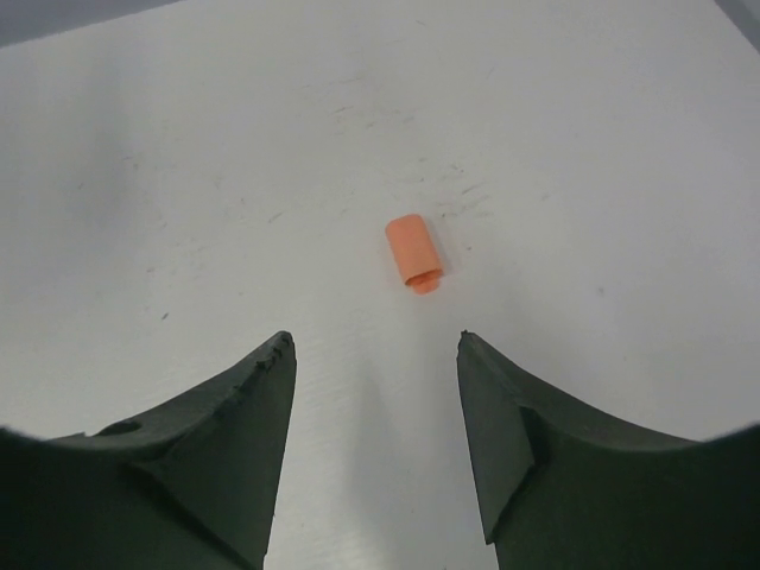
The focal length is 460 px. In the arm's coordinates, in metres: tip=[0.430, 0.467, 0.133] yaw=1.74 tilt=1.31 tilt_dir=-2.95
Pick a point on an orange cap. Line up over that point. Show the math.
Orange cap: at (412, 248)
Where the gripper would land: (396, 403)
Error right in the image ≈ 0.012 m
Error up in the image ≈ 0.082 m
Image right, in the arm's axes = (cos(yaw), sin(yaw)) = (cos(1.74), sin(1.74)) = (-0.168, 0.986)
Image up, in the arm's axes = (-sin(yaw), cos(yaw)) = (-0.986, -0.168)
Move = error right × image right + error up × image up = 0.012 × (-0.168, 0.986) + 0.082 × (-0.986, -0.168) = (-0.083, -0.002) m
Goal = tip + move = (0.430, 0.467) + (-0.083, -0.002) = (0.347, 0.465) m
Length of the move = √((-0.083)² + (-0.002)²) = 0.083 m
Lined up before the move (within 0.02 m)? 0.083 ≥ 0.02, so no
